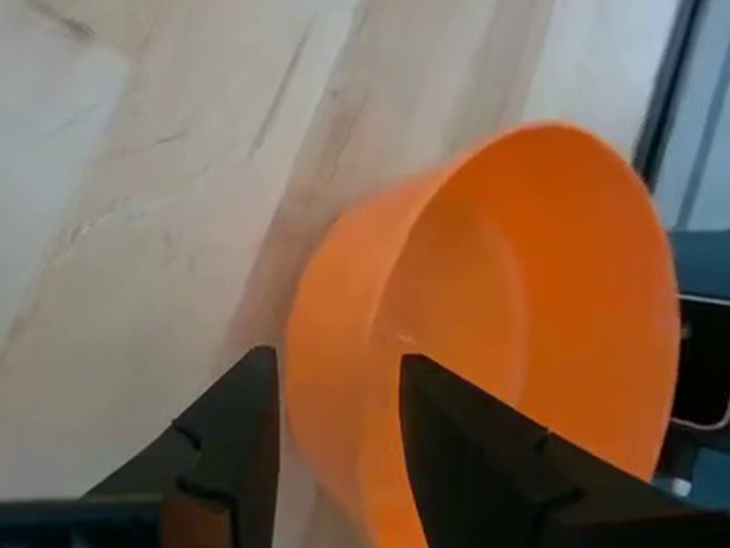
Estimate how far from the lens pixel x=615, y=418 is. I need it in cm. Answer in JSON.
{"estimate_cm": 18.3}
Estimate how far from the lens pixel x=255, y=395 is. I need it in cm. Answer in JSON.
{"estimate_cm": 8.4}
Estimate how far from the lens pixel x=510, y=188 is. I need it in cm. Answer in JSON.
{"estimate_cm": 17.5}
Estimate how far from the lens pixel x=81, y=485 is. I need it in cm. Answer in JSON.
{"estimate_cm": 13.0}
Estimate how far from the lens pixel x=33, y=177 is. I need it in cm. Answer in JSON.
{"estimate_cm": 11.8}
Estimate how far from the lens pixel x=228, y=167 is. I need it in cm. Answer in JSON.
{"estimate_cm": 14.7}
